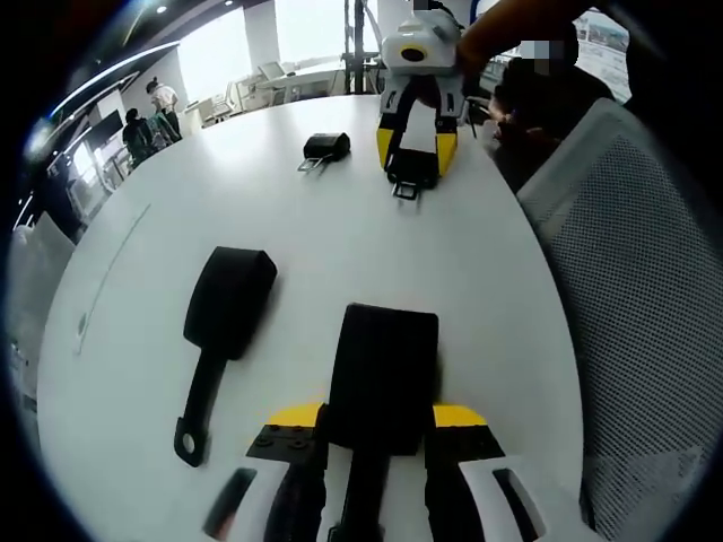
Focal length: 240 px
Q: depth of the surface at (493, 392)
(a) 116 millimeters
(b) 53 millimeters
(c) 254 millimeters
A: a
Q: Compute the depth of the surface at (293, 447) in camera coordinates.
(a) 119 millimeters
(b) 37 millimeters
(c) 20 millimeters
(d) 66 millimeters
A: d
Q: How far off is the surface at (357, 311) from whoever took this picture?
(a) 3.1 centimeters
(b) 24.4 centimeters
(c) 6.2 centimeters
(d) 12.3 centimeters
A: d
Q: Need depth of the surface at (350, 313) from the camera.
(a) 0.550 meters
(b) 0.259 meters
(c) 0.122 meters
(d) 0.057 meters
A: c
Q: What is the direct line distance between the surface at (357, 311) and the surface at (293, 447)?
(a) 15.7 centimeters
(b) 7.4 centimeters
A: b
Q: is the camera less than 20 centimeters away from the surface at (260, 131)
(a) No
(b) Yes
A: a
